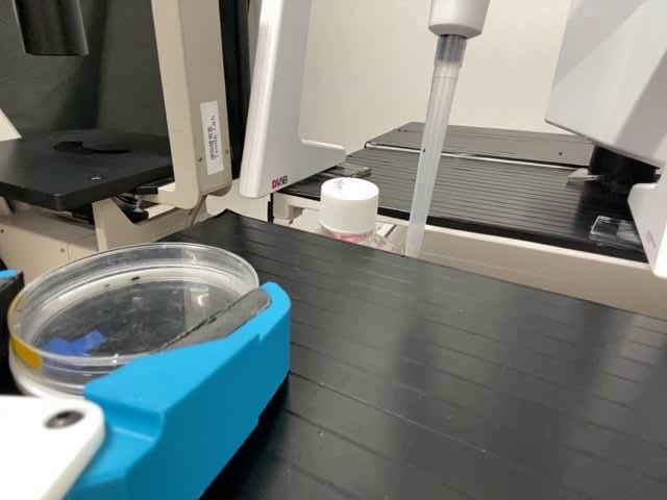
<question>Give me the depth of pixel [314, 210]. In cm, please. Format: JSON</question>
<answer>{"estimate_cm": 30.0}</answer>
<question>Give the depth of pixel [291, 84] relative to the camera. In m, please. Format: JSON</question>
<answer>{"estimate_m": 0.287}</answer>
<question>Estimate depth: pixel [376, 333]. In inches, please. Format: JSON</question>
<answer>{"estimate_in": 6.5}</answer>
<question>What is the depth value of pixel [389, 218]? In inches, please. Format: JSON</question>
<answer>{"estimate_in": 11.1}</answer>
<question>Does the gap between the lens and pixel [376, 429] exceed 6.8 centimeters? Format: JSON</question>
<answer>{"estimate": true}</answer>
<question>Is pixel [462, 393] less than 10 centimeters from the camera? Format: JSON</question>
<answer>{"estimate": false}</answer>
